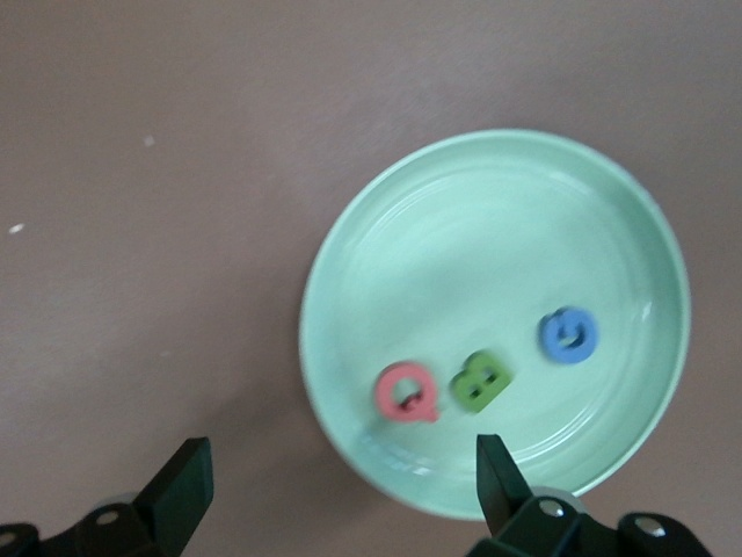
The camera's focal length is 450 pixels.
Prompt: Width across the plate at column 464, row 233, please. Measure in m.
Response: 0.20 m.

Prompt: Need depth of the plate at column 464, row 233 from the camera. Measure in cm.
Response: 24 cm.

